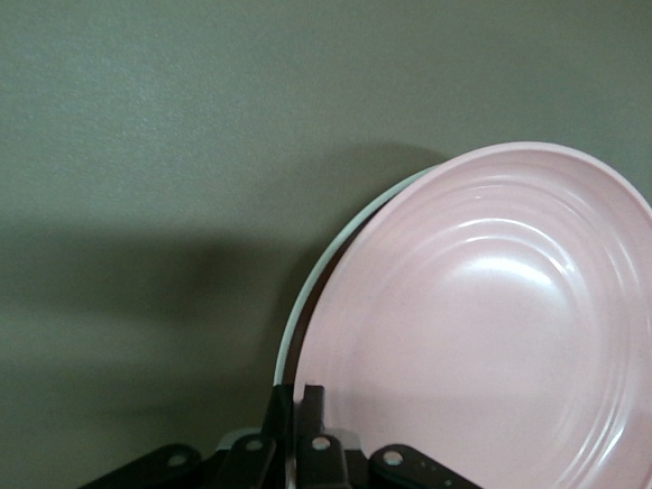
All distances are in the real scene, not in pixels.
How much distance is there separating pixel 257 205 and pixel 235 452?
0.310 feet

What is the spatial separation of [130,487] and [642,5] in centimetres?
31.3

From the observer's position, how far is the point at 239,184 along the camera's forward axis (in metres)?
0.173

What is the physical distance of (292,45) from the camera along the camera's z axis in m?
0.174

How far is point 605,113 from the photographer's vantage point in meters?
0.234

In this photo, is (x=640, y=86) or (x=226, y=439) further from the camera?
(x=640, y=86)

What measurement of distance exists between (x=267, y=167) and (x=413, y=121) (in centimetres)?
7.0

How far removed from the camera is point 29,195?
14.9 cm

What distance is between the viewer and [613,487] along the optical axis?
190 mm

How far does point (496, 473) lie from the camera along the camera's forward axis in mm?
192

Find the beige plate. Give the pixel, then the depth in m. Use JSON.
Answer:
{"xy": [297, 330], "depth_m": 0.163}

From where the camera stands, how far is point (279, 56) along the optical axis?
173 mm

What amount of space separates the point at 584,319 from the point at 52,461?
0.232m

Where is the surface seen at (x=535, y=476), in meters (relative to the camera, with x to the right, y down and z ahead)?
(0.095, 0.105, 0.195)

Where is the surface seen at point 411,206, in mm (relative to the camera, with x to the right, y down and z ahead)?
(33, -14, 167)

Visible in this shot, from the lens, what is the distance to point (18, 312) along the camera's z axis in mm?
152

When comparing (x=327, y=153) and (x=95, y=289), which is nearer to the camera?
(x=95, y=289)

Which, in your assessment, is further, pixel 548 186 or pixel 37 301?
pixel 548 186
